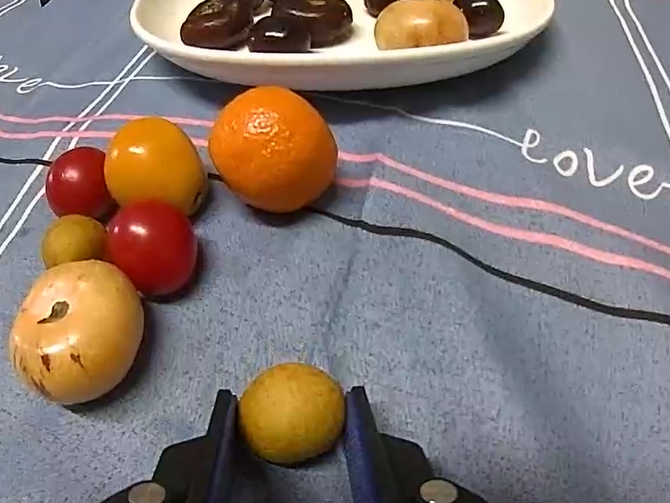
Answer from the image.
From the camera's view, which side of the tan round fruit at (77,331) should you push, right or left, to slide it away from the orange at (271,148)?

right

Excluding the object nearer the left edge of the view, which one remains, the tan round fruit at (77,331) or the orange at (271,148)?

the orange

